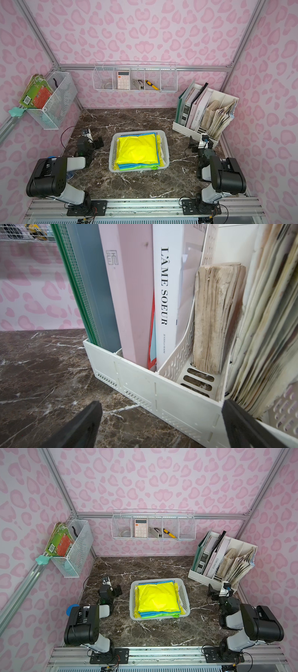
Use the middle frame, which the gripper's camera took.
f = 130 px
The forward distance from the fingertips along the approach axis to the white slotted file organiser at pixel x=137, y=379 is 3.1 inches.
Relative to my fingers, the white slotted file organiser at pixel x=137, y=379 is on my left.
